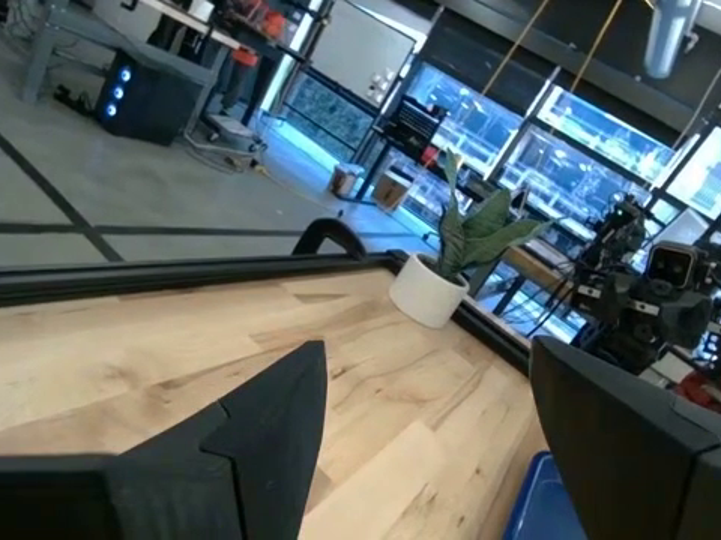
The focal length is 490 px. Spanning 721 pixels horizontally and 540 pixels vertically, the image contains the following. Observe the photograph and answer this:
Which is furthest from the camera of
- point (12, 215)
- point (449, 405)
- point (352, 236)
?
point (12, 215)

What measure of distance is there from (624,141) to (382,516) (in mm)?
4362

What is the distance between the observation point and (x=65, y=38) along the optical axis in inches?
124.75

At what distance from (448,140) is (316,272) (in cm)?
405.2

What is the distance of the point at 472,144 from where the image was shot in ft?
14.29

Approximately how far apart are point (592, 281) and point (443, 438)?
276 millimetres

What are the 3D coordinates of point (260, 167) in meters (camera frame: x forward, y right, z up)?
(4.010, -0.810, 0.838)

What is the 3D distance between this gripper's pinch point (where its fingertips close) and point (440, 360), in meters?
0.52

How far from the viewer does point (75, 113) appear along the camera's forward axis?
3.15 m

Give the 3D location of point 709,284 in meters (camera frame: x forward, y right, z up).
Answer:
(0.564, 0.422, -0.017)

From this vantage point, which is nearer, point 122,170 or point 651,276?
point 651,276

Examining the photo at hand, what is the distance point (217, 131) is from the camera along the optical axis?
11.977ft

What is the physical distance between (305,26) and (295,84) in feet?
3.21

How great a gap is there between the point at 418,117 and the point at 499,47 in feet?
3.38

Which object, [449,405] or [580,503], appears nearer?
[580,503]

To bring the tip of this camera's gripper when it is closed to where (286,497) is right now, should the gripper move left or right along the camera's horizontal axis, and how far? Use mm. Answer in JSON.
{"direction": "left", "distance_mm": 27}

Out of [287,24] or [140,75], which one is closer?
[140,75]

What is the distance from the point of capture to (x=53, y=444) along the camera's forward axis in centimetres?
26.1

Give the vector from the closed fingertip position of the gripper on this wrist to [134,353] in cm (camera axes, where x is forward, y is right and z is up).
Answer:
(24.1, -17.5, -3.9)

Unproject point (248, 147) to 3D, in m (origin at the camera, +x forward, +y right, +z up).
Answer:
(3.788, -0.857, 0.941)

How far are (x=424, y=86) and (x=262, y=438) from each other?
4753mm

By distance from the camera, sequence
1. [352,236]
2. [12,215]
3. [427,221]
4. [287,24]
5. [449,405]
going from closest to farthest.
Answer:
[449,405] < [352,236] < [12,215] < [287,24] < [427,221]

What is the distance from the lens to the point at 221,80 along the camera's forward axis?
3774mm

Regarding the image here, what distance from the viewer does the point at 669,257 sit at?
551 millimetres

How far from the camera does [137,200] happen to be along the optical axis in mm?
2565

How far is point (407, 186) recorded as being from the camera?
14.593 feet

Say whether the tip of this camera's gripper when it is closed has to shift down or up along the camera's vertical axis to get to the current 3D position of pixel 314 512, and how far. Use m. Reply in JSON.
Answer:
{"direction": "down", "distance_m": 0.135}
